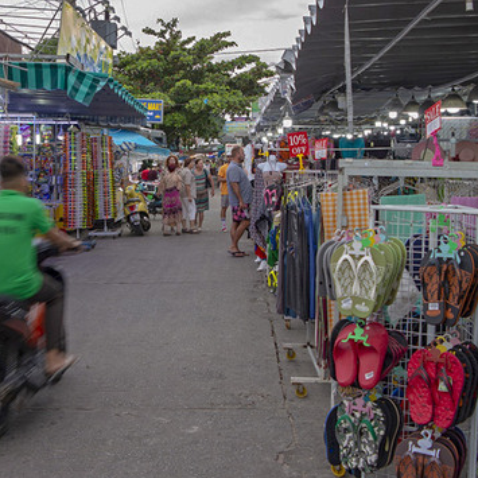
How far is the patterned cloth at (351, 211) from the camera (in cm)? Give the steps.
Edge pixels: (327, 192), (327, 240)
Real span ≈ 29.8 cm
Span in pixels = 240 - 192 = 48 px
Focal length ≈ 620 px
Distance from the camera = focal length * real span / span in pixels = 620 * 29.8 / 48 = 384.9 cm
